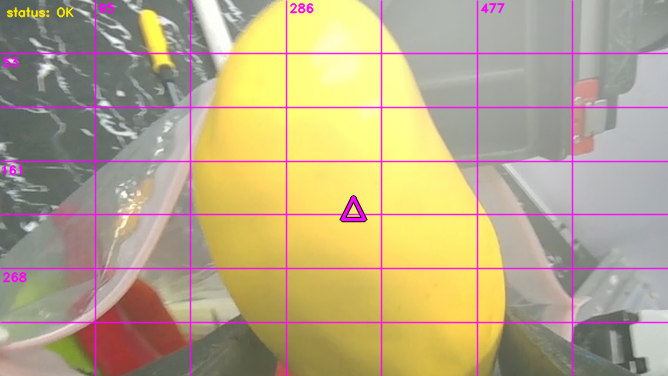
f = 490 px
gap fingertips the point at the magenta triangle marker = 6.5 centimeters.
